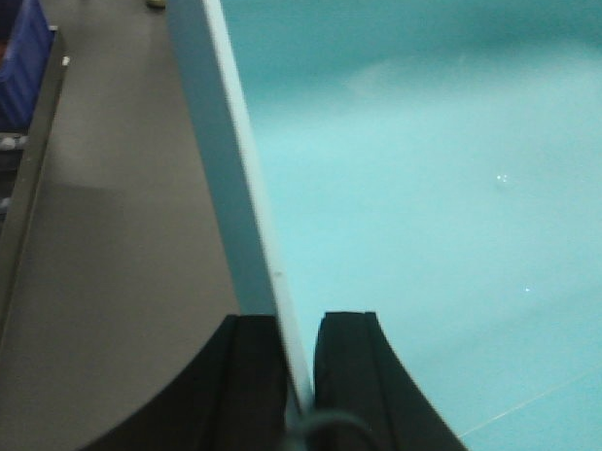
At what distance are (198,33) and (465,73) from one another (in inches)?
6.82

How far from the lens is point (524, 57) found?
274 mm

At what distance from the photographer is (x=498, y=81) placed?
0.873ft

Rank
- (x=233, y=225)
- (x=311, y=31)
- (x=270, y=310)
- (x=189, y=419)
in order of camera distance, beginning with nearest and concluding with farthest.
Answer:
1. (x=189, y=419)
2. (x=270, y=310)
3. (x=233, y=225)
4. (x=311, y=31)

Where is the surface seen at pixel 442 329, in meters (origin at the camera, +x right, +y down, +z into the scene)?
(0.065, 0.049, 0.228)

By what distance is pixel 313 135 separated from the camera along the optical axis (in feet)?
0.742

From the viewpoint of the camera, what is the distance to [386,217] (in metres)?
0.229

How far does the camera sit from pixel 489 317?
0.237m

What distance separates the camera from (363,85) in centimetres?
23.9

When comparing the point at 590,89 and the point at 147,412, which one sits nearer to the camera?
the point at 147,412

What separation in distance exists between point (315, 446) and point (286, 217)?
0.145 metres

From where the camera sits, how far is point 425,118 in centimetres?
24.7

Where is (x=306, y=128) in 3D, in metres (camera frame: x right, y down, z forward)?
(0.003, -0.046, 0.226)

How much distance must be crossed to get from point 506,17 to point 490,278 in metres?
0.142

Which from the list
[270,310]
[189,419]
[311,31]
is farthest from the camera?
[311,31]

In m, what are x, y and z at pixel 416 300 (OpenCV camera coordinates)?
(0.054, 0.035, 0.226)

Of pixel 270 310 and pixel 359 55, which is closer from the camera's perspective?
pixel 270 310

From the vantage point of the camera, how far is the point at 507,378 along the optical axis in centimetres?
23.4

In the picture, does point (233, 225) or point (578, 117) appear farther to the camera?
point (578, 117)

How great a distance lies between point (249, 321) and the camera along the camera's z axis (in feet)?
0.345

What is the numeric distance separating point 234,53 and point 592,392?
9.35 inches

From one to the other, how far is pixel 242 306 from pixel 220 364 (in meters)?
0.082

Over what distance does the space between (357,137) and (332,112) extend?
0.017 m
